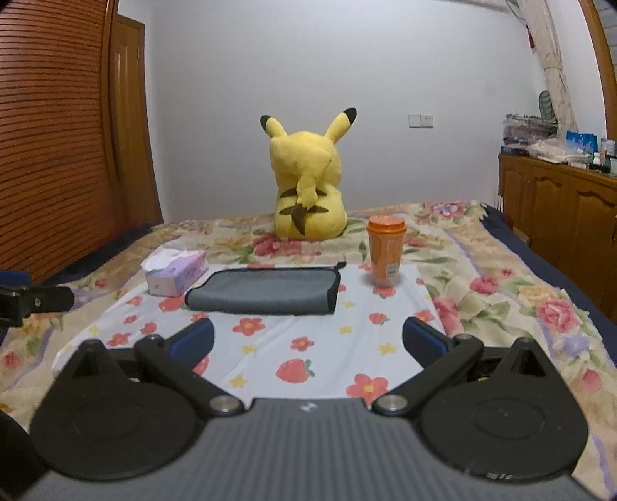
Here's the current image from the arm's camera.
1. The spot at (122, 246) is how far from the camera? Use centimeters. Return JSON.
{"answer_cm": 89.4}
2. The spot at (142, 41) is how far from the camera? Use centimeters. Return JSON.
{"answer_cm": 148.1}
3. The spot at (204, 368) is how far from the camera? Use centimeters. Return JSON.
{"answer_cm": 37.8}
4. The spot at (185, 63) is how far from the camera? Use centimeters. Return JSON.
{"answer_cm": 161.9}
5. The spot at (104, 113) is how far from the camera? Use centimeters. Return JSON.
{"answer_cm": 83.8}
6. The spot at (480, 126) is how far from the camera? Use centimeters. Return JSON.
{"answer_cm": 155.5}
